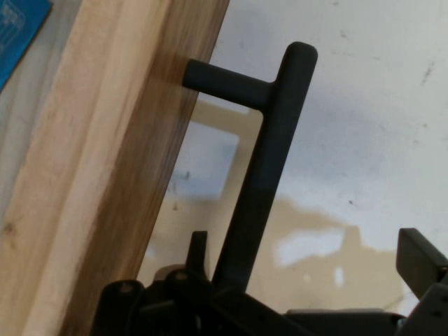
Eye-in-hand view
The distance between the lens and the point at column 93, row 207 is 11.6 cm.
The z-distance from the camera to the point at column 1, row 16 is 24.4 cm.
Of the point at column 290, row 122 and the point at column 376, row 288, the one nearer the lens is the point at column 290, row 122.
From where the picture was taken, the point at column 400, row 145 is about 25.6 cm away.
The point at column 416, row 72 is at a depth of 26.1 cm.
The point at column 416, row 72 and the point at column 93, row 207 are 22.2 cm apart.
